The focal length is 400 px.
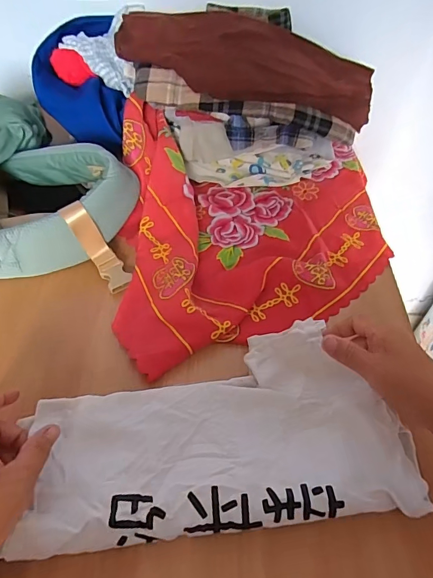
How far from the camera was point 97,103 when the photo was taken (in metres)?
0.57

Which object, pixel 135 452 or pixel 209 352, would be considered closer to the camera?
pixel 135 452

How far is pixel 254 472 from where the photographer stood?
33.8 cm

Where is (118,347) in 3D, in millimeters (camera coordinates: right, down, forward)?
(-108, 64, 442)

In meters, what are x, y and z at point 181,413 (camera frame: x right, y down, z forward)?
(-0.033, 0.116, 0.376)

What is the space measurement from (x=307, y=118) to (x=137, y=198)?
0.27 meters

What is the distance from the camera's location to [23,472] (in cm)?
30.5

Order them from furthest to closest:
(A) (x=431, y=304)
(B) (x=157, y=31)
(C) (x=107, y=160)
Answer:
(A) (x=431, y=304), (B) (x=157, y=31), (C) (x=107, y=160)

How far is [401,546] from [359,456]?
0.08 meters

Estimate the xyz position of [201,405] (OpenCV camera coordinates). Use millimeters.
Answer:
(-14, 111, 384)

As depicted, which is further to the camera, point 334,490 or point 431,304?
point 431,304

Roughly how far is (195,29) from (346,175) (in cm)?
32.4

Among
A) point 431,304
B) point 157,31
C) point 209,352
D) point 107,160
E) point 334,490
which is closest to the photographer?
point 334,490

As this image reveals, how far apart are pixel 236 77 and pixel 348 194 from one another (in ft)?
0.81

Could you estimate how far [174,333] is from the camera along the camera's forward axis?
43.1cm

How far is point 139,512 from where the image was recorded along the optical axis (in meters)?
0.32

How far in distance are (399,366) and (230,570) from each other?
21.7 centimetres

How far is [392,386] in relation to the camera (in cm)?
35.0

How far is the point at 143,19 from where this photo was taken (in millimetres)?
601

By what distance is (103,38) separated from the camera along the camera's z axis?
2.131 feet

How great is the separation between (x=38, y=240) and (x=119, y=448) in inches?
10.40

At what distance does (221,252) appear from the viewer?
0.54 meters
